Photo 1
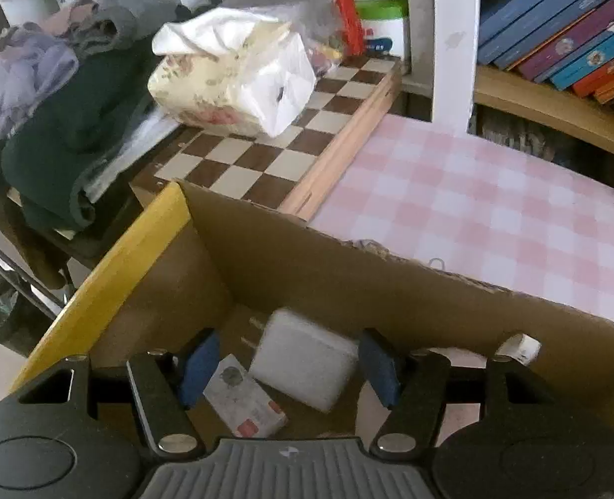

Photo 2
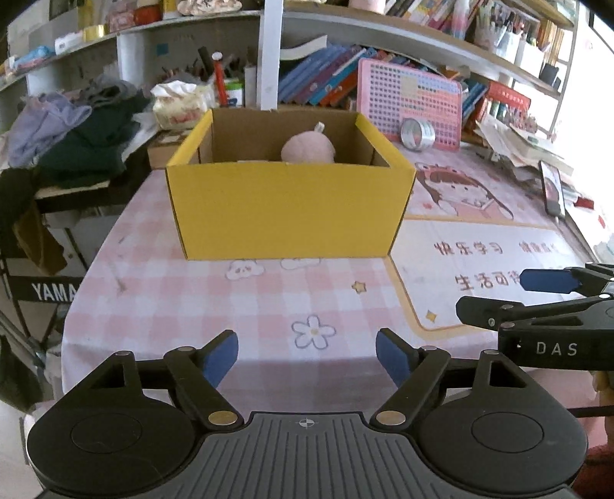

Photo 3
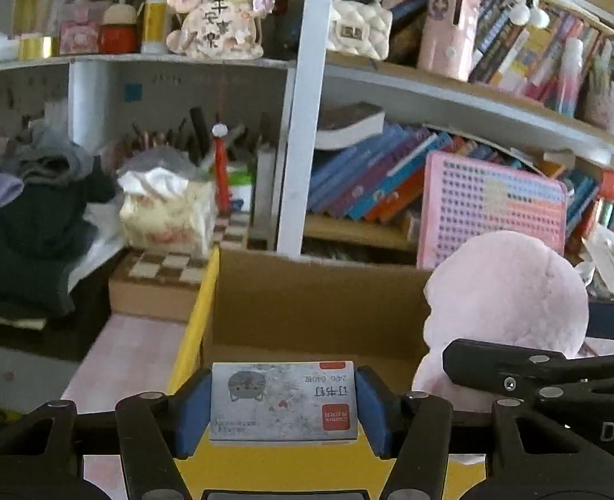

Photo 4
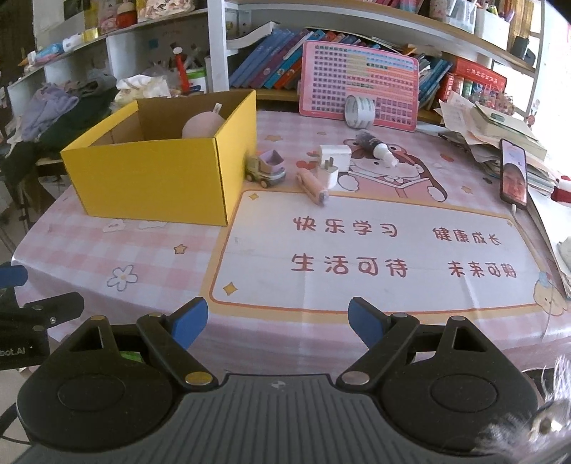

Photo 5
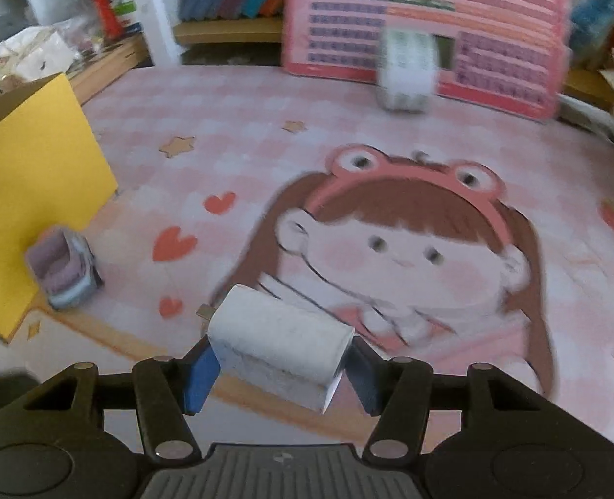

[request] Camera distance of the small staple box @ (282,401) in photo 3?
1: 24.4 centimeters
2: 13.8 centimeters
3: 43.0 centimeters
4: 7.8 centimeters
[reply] 2
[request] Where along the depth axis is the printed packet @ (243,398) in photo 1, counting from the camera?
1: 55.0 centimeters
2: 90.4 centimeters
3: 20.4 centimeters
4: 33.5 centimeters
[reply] 3
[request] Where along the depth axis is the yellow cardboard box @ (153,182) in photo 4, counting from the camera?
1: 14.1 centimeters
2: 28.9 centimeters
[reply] 2
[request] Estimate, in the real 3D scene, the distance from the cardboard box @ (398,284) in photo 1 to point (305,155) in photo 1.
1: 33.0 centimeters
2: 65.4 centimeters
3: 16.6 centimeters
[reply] 3
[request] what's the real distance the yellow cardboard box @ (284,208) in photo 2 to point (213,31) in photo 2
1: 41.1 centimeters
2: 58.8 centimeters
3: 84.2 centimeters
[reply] 3
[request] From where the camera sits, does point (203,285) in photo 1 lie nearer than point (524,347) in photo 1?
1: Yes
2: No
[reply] 2
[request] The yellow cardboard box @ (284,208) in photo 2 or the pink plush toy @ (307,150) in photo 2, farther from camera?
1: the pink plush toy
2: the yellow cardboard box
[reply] 1
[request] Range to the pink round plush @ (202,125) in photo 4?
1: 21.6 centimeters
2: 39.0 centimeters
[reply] 2
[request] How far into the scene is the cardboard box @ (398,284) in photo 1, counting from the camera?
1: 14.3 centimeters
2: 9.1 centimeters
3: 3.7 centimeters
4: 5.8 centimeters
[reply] 1
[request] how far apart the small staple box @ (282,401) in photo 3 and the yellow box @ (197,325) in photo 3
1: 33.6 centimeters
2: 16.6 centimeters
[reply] 2
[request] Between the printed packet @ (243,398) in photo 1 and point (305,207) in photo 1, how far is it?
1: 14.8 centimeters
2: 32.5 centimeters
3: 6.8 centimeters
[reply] 1
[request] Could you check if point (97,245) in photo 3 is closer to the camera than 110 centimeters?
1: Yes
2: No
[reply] 1
